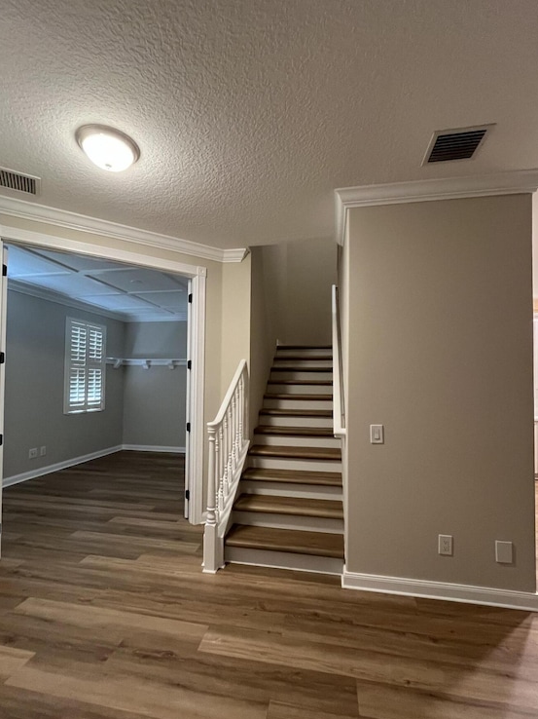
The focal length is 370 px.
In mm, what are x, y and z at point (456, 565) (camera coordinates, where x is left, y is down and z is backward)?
(-1176, 1293, -2247)

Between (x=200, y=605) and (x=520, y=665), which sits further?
(x=200, y=605)

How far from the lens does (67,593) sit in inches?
88.4

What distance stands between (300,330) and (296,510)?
11.7 feet

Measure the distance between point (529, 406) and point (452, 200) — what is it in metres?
1.37

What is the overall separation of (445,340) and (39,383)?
211 inches

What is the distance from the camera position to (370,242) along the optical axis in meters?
2.49

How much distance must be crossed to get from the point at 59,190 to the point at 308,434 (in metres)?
2.79

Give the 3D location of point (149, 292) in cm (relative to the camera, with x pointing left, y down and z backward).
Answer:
(172, -95, -528)

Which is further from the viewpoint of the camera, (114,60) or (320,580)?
(320,580)

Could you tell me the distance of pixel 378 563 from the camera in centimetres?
234

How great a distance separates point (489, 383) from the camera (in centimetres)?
229

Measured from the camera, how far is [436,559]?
228cm

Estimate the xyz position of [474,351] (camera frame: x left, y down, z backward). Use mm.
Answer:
(-1291, -47, -2324)

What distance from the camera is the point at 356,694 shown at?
1513 mm

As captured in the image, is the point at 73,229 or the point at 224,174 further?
the point at 73,229

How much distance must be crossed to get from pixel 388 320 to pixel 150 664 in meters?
2.31

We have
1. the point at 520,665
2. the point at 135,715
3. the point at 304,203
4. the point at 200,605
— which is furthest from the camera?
the point at 304,203

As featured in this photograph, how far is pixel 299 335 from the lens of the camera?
19.7ft

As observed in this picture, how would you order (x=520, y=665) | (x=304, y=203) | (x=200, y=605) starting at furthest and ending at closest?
(x=304, y=203), (x=200, y=605), (x=520, y=665)

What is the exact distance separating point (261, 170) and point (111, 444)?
6.18 meters

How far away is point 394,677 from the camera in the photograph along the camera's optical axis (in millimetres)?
1611

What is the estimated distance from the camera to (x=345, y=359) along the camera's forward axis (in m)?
2.61
